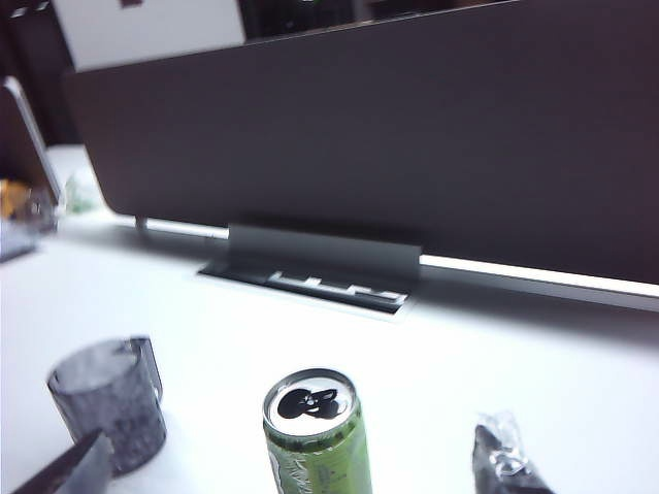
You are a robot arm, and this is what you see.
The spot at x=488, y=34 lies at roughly 51 centimetres from the camera.
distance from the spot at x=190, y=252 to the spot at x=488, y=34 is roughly 61 centimetres
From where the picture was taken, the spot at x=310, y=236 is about 73 centimetres away.
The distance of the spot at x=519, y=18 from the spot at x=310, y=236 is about 40 centimetres.
